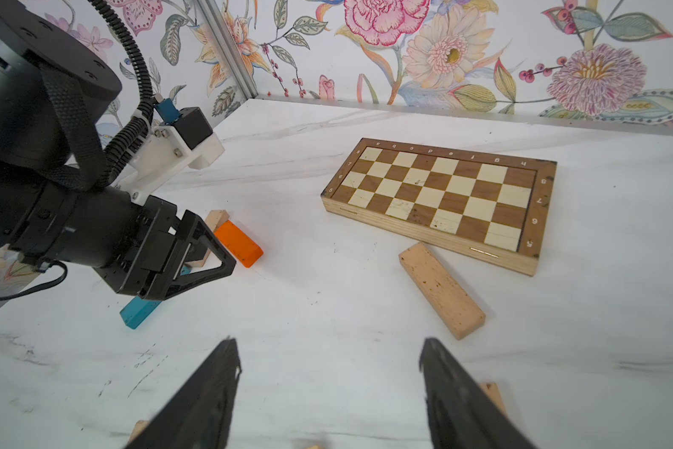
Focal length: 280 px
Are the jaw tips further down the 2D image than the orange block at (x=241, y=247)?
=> Yes
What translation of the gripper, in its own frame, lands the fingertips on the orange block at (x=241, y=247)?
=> Left by 11.8 cm, down by 14.3 cm, forward by 25.3 cm
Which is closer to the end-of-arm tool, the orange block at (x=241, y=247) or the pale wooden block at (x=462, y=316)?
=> The pale wooden block
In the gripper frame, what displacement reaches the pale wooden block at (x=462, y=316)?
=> Right by 11.6 cm, down by 10.9 cm, forward by 11.5 cm
